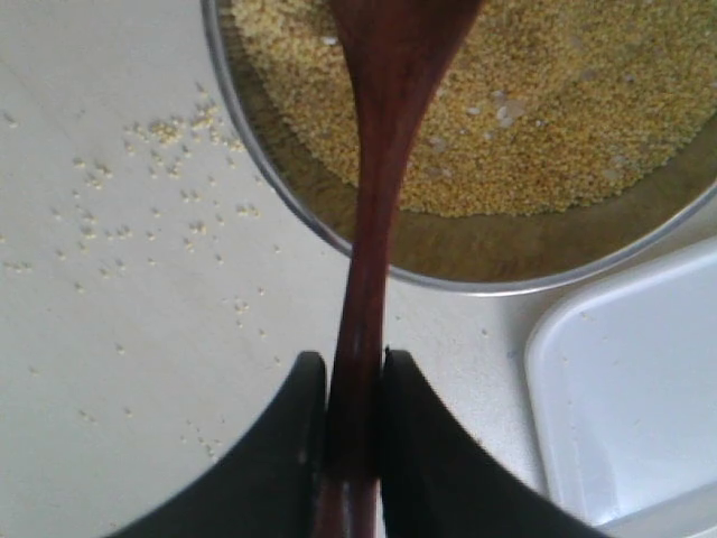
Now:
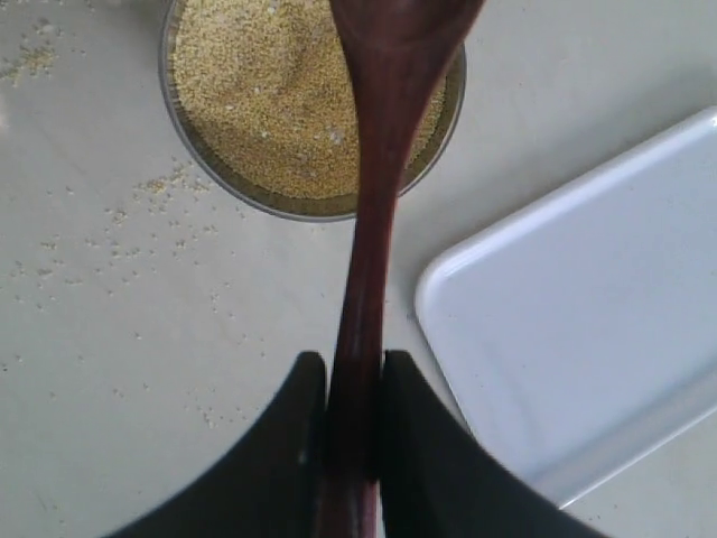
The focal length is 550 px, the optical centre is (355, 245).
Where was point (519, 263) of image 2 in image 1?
[679, 302]
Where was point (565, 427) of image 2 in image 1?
[655, 486]
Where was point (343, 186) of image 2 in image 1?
[491, 199]
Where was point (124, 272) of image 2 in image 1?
[103, 261]
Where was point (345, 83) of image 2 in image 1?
[554, 14]
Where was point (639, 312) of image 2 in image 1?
out of view
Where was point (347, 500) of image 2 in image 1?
moved
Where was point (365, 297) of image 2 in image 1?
moved
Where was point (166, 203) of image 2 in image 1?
[179, 161]
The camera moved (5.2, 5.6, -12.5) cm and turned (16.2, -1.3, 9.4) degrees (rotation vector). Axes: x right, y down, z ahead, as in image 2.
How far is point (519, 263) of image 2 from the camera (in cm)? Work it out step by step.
Match in image 1: (679, 302)
Lens distortion: small
Without the rotation = (679, 302) rotated by (-16.2, 1.3, -9.4) degrees = (734, 409)
Disparity in x = 734 - 519 = 215 px
Pixels from centre = 734 - 355 = 379 px
Depth = (focal length × move right - pixels from centre × move ahead) / disparity = (550 × 5.2 - 379 × (-12.5)) / 215 = (2860 - (-4737.5)) / 215 = 7597.5 / 215 = 35.3 cm
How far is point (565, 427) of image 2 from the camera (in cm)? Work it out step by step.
Match in image 1: (655, 486)
Lens distortion: small
Without the rotation = (655, 486) rotated by (-16.2, 1.3, -9.4) degrees = (783, 640)
Disparity in x = 783 - 565 = 218 px
Pixels from centre = 783 - 355 = 428 px
Depth = (focal length × move right - pixels from centre × move ahead) / disparity = (550 × 5.2 - 428 × (-12.5)) / 218 = (2860 - (-5350)) / 218 = 8210 / 218 = 37.7 cm
